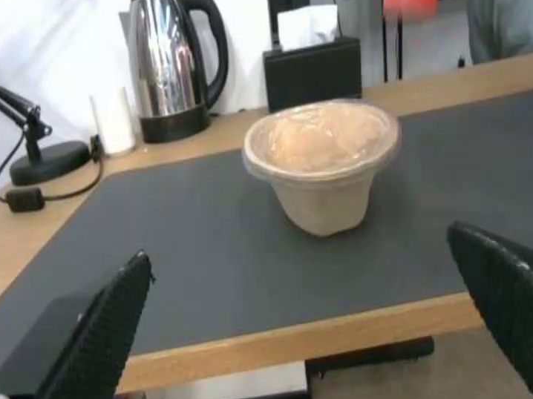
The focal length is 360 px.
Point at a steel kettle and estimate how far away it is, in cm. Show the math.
Position in the image: (176, 95)
Edge pixels: (130, 64), (227, 53)
Span in the image = √((227 − 130)² + (64 − 53)²) = 98 px
Real span ≈ 19.5 cm
Distance from the camera = focal length × real span ÷ span in the image = 360 × 19.5 ÷ 98 = 71.6 cm
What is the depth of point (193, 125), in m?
0.745
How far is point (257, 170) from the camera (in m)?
0.321
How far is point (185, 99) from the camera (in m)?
0.726
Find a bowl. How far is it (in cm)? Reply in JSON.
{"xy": [319, 153], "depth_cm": 41.2}
